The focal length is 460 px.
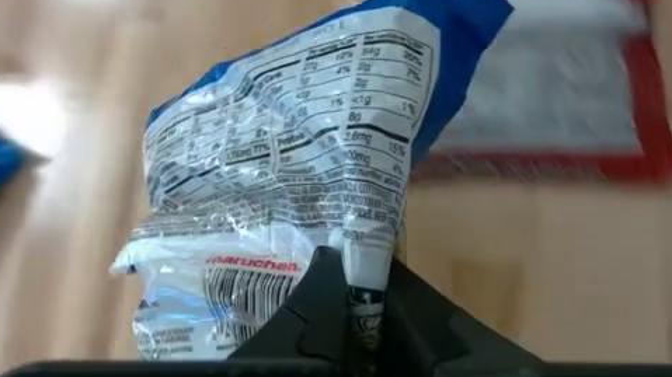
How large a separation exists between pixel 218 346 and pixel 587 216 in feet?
0.524

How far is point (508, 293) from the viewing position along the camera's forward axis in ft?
0.642

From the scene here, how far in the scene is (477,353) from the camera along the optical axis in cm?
6.0

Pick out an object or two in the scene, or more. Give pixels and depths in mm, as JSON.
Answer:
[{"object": "crinkly blue-and-white noodle packet", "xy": [305, 160], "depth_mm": 112}]

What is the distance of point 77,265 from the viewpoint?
269 millimetres

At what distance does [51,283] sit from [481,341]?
28.7 cm

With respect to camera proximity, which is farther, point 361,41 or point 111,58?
point 111,58

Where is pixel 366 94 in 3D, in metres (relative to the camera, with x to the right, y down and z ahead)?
(0.007, -0.022, 0.105)

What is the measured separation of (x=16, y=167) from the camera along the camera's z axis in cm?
29.9

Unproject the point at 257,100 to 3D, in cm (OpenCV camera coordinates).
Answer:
(-2.2, -2.5, 12.7)

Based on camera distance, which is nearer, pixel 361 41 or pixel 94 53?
pixel 361 41

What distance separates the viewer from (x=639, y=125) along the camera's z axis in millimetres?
185

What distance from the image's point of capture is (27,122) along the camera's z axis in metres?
0.313

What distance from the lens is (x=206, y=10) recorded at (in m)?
0.289

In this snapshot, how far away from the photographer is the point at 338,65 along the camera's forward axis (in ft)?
0.365

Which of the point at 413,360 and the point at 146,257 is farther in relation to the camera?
the point at 146,257

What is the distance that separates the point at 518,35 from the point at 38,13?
34.7 cm

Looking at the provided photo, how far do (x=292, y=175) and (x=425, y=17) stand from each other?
4.9 cm
